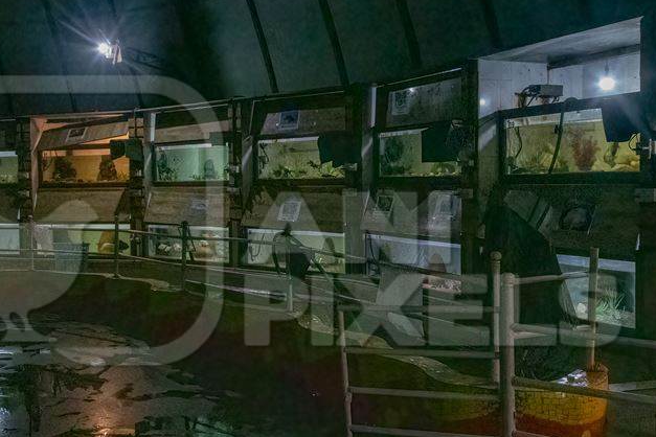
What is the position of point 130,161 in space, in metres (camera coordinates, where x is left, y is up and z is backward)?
(5.68, 1.64, -19.16)

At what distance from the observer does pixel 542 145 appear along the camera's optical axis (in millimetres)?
11691

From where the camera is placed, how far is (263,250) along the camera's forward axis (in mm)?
16808

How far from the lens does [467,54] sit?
1272 centimetres

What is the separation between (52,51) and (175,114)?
456 cm

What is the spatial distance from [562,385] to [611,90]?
28.3 ft

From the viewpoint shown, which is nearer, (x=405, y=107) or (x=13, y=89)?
(x=405, y=107)

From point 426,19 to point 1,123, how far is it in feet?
46.5

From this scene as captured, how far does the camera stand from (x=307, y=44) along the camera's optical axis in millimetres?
15769

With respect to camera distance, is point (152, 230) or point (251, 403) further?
point (152, 230)

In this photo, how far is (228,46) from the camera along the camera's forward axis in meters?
17.2

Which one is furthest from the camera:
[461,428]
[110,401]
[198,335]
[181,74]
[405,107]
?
[181,74]

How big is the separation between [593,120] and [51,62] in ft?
50.9

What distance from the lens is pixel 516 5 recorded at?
38.9 feet

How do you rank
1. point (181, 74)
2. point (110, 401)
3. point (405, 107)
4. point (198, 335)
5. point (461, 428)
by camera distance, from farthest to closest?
1. point (181, 74)
2. point (405, 107)
3. point (198, 335)
4. point (110, 401)
5. point (461, 428)

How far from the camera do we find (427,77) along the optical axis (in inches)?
525

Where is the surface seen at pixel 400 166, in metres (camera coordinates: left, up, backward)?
(-1.47, 1.08, -14.33)

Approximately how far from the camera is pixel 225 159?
18.0 meters

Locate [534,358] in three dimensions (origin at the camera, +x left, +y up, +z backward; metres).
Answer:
(-1.89, -1.29, -6.53)

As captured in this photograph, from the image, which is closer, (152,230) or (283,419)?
(283,419)

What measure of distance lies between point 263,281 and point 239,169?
3.94 metres

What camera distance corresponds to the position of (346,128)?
15.0 m

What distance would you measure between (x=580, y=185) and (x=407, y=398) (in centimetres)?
532
